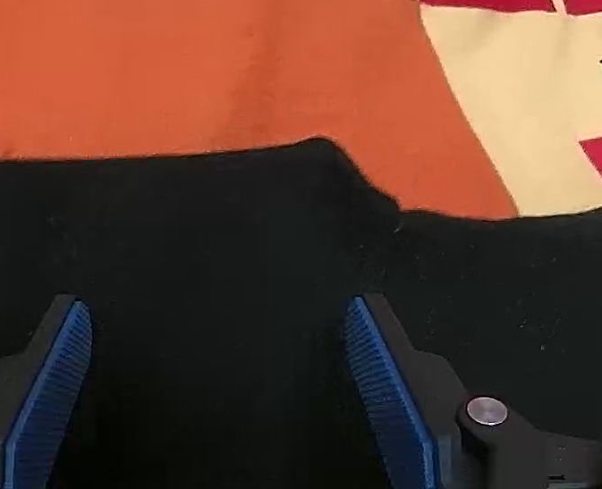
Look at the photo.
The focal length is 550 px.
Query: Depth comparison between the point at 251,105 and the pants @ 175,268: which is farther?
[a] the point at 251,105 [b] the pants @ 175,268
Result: a
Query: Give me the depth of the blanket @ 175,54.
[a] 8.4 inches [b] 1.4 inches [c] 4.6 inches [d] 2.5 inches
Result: a
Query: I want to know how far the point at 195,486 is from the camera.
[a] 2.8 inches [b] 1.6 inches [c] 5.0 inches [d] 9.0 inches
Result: c
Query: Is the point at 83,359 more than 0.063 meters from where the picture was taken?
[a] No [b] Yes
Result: b
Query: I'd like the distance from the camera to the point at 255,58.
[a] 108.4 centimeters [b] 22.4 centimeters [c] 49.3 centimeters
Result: b
